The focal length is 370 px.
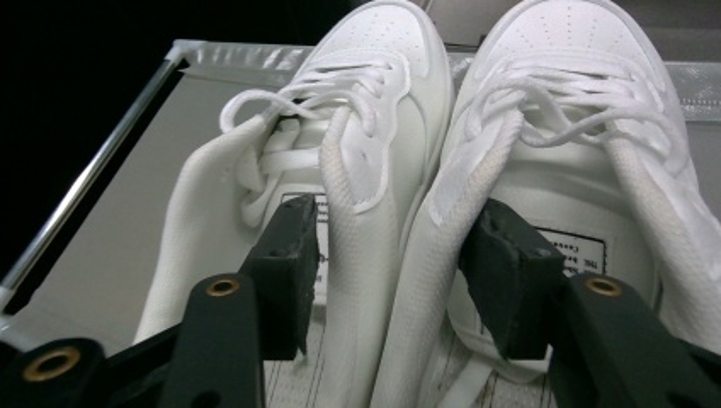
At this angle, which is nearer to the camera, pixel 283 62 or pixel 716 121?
pixel 716 121

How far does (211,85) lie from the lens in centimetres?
32.3

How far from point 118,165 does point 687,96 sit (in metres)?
0.429

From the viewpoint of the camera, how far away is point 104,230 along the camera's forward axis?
0.872ft

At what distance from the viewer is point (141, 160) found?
0.293m

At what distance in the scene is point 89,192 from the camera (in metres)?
0.287

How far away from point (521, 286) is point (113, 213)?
293 millimetres

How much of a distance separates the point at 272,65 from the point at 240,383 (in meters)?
0.312

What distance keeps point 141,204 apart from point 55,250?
0.228 feet

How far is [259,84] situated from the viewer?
313 mm

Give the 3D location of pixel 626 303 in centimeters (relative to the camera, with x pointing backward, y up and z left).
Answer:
(-6.3, -1.7, -4.6)

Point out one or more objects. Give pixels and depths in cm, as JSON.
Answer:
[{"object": "top shelf", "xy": [109, 237], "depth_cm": 26.1}]

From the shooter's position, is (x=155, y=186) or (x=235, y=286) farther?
(x=155, y=186)

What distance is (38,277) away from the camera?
25.6 centimetres

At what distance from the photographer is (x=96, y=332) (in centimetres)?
22.5

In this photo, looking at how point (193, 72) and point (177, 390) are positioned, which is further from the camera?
point (193, 72)

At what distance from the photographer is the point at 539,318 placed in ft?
0.238

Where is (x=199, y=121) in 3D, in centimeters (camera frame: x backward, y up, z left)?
(-30.2, 6.7, 13.1)
